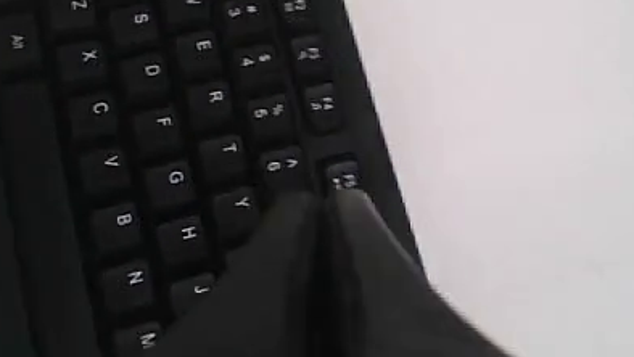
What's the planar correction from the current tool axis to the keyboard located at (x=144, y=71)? Left by 0.055 m, then down by 0.021 m.
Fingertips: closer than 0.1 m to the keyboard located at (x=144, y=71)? No.
